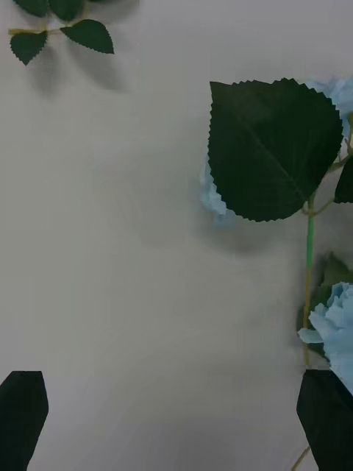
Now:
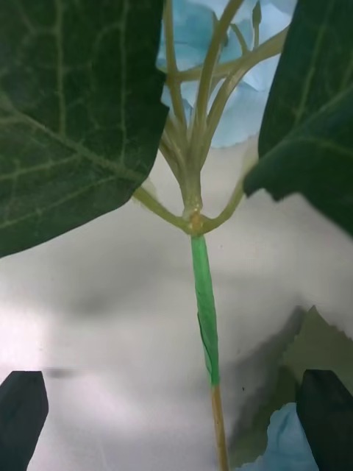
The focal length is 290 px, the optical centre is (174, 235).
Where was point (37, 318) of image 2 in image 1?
[225, 255]
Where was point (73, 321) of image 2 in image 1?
[238, 256]
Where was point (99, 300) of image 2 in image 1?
[249, 247]
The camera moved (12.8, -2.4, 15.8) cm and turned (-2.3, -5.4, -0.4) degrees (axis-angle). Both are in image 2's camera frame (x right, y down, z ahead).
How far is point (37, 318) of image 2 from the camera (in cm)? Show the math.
Same point in image 1: (225, 255)
Lens distortion: small
With the camera's turn undone = (225, 255) rotated by (2.3, 5.4, 0.4) degrees = (254, 244)
Disparity in x = 254 - 37 = 217 px
Pixels from centre = 254 - 174 = 80 px
Depth = (focal length × move right - pixels from centre × move ahead) / disparity = (290 × 12.8 - 80 × 15.8) / 217 = (3712 - 1264) / 217 = 2448 / 217 = 11.3 cm
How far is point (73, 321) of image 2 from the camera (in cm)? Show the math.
Same point in image 1: (238, 256)
Lens distortion: small
With the camera's turn undone = (238, 256) rotated by (2.3, 5.4, 0.4) degrees = (267, 245)
Disparity in x = 267 - 73 = 194 px
Pixels from centre = 267 - 174 = 93 px
Depth = (focal length × move right - pixels from centre × move ahead) / disparity = (290 × 12.8 - 93 × 15.8) / 194 = (3712 - 1469.4) / 194 = 2242.6 / 194 = 11.6 cm
